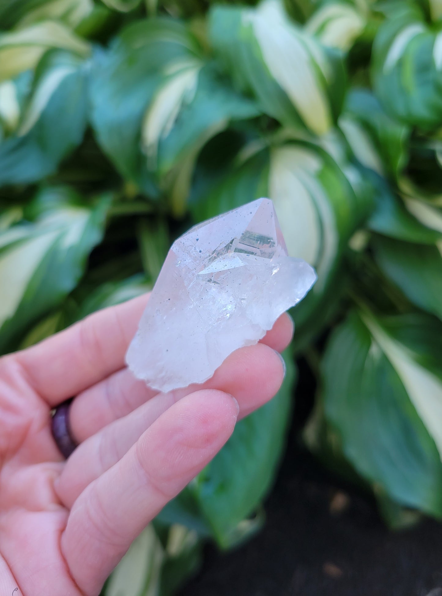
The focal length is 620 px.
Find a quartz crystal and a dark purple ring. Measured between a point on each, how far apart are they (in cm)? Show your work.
Quartz crystal: at (215, 297), depth ≈ 16.4 cm
Dark purple ring: at (63, 429), depth ≈ 18.4 cm
Difference in the image plane ≈ 6.0 cm
Depth difference = 18.4 - 16.4 = 2.0 cm
Total distance = sqrt(difference in the image plane^2 + depth difference^2) = sqrt(6.0^2 + 2.0^2) = 6.3 cm
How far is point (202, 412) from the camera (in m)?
0.144
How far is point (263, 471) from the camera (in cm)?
19.1
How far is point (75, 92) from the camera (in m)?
0.249
